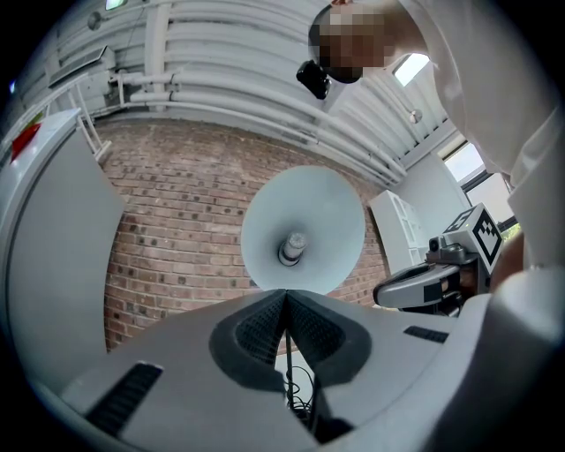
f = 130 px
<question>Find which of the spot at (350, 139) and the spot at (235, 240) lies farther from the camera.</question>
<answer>the spot at (350, 139)</answer>
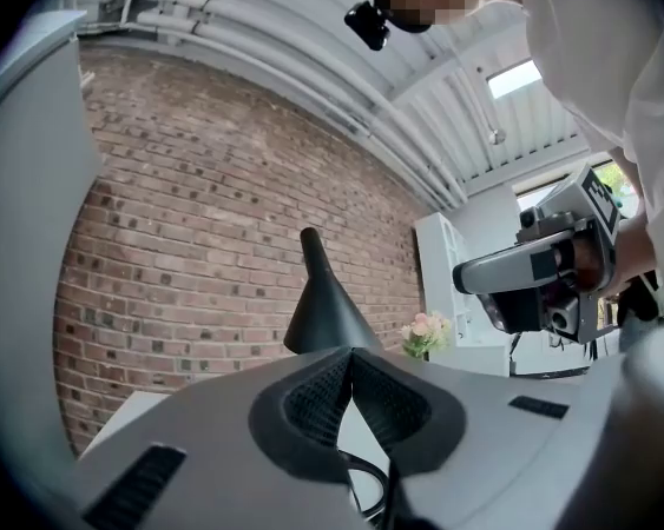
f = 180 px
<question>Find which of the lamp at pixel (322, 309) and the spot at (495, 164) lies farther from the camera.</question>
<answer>the spot at (495, 164)</answer>
